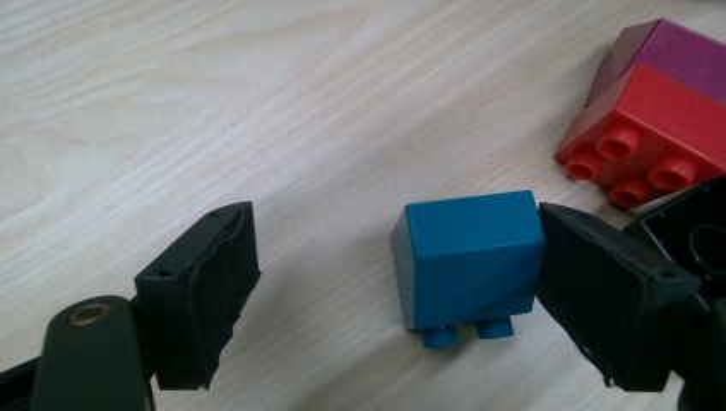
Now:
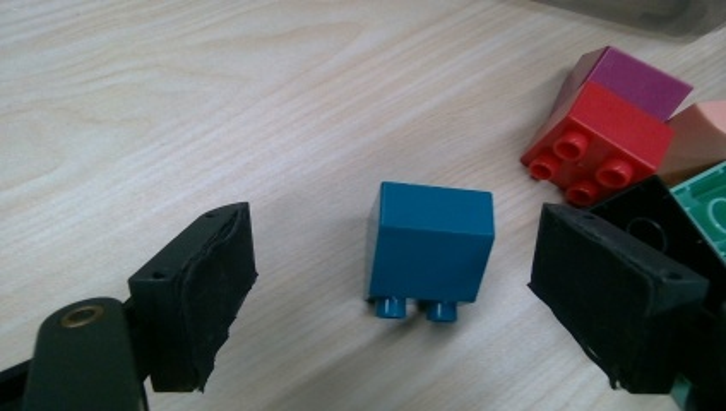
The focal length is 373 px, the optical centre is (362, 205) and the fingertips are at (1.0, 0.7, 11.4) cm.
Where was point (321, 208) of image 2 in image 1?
[332, 226]
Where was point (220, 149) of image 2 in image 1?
[216, 166]
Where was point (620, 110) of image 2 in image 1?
[678, 98]
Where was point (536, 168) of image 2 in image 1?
[575, 168]
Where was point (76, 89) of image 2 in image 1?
[58, 108]
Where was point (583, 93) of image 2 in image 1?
[631, 80]
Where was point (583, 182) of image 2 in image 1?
[630, 182]
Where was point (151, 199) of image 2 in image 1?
[146, 227]
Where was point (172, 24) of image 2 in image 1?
[157, 26]
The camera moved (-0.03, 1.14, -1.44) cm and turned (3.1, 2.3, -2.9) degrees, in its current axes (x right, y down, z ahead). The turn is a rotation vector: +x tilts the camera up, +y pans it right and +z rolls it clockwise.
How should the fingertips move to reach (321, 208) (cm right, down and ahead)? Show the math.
Match in image 1: (332, 226)
Lens distortion: small
With the camera's turn undone = (332, 226) rotated by (-3.1, -2.3, 2.9) degrees = (315, 245)
Parallax in y = 245 - 208 = 37 px
Pixels from centre = 245 - 205 = 40 px
Depth = (focal length · move down - pixels from centre · move ahead) / parallax = (373 · 1.14 - 40 · (-1.44)) / 37 = (425.22 - (-57.6)) / 37 = 482.82 / 37 = 13.0 cm
Right of the camera = (x - centre x) · depth / focal length = (321 - 362) · 13.0 / 373 = -1.4 cm
Down from the camera = (y - centre y) · depth / focal length = (208 - 205) · 13.0 / 373 = 0.1 cm
From the fingertips = (right, down, depth) - fingertips = (-1.4, 0.1, 13.0) - (1.0, 0.7, 11.4) = (-2.4, -0.6, 1.6) cm
Would closing now pinch that exact spot? no
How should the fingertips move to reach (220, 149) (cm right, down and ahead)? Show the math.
Match in image 1: (216, 166)
Lens distortion: small
With the camera's turn undone = (216, 166) rotated by (-3.1, -2.3, 2.9) degrees = (201, 178)
Parallax in y = 178 - 149 = 29 px
Pixels from centre = 178 - 205 = -27 px
Depth = (focal length · move down - pixels from centre · move ahead) / parallax = (373 · 1.14 - (-27) · (-1.44)) / 29 = (425.22 - 38.88) / 29 = 386.34 / 29 = 13.3 cm
Right of the camera = (x - centre x) · depth / focal length = (220 - 362) · 13.3 / 373 = -5.1 cm
Down from the camera = (y - centre y) · depth / focal length = (149 - 205) · 13.3 / 373 = -2.0 cm
From the fingertips = (right, down, depth) - fingertips = (-5.1, -2.0, 13.3) - (1.0, 0.7, 11.4) = (-6.1, -2.7, 1.9) cm
Would closing now pinch that exact spot? no
